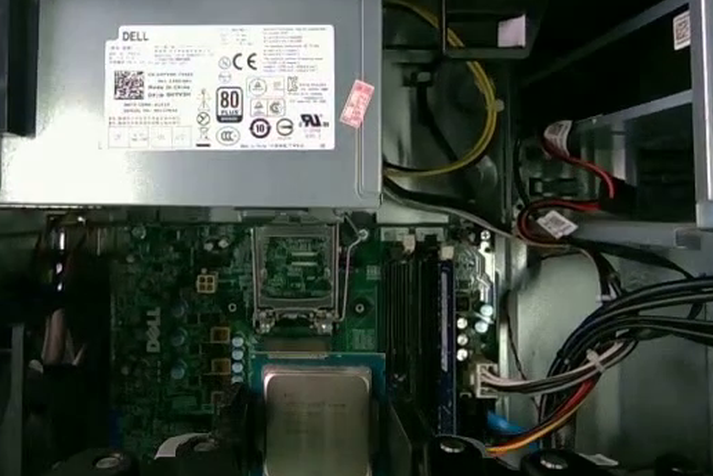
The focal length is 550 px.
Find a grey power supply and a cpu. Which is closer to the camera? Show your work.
Grey power supply: at (203, 86), depth: about 18.4 cm
Cpu: at (317, 425), depth: about 14.5 cm
Comparison: 14.5 < 18.4
Closer: cpu
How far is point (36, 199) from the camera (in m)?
0.183
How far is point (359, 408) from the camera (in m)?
0.145
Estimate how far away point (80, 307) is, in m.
0.246
